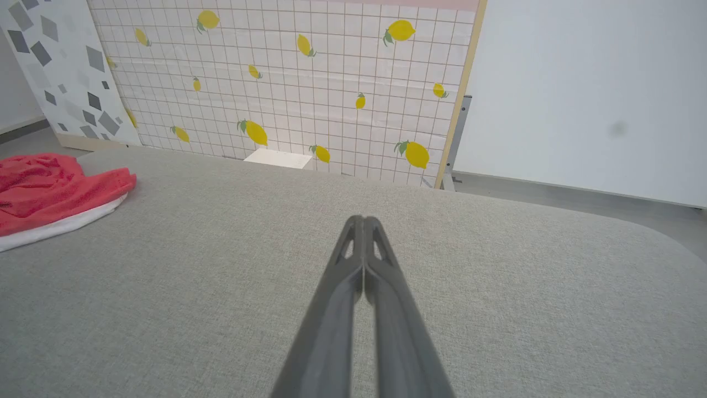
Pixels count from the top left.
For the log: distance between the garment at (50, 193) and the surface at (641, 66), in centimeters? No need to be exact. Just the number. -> 138
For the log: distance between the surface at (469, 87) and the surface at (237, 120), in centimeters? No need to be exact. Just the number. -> 83
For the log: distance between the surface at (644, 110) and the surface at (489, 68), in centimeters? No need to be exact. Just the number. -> 51
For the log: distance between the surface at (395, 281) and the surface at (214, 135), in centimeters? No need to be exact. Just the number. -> 118
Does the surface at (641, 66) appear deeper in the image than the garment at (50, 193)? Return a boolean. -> true
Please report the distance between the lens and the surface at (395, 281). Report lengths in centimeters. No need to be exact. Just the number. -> 7
